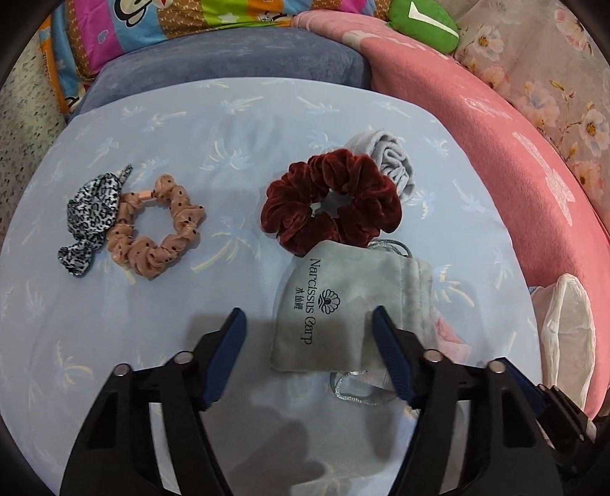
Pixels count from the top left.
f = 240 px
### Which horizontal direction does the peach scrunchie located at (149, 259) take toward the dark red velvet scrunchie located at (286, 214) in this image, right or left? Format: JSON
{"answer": "right"}

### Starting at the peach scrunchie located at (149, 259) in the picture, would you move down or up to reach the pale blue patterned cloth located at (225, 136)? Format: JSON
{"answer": "up"}

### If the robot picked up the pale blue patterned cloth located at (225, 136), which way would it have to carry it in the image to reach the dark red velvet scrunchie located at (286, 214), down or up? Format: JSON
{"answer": "down"}

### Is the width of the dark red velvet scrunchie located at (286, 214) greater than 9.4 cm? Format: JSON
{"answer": false}

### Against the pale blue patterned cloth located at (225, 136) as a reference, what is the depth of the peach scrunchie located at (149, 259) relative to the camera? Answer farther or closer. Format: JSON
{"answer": "closer"}

